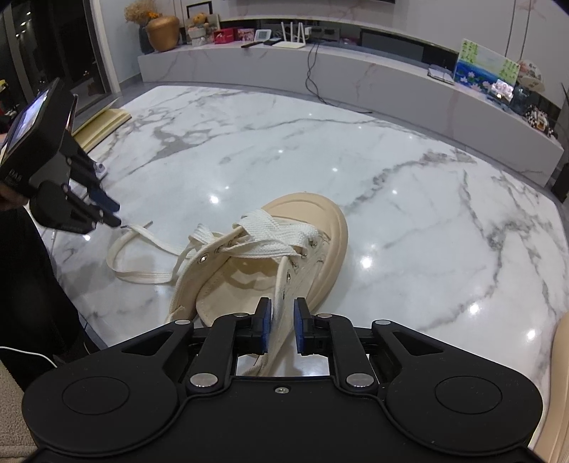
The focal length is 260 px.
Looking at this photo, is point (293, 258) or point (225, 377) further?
point (293, 258)

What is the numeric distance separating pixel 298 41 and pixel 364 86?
57.0 cm

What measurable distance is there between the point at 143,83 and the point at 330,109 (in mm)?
2507

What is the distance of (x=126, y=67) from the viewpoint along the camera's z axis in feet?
6.306

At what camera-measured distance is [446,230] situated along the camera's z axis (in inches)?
11.80

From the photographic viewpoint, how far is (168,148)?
17.00 inches

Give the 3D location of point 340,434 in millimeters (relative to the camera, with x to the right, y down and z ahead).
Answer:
(11, 37, 40)

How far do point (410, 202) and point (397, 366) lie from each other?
1.039ft

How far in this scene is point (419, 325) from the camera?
0.227 m

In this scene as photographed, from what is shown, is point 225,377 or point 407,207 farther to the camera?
point 407,207

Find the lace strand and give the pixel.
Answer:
(291,241)

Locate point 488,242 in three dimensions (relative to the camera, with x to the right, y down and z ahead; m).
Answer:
(0.281, 0.004, 0.285)

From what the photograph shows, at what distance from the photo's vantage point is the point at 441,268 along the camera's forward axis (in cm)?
26.5

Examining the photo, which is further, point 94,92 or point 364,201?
point 94,92

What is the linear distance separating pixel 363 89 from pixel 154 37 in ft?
5.915

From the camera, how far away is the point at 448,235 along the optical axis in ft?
0.966

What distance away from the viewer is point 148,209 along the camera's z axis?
1.102 ft

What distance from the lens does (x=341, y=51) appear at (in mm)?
1274
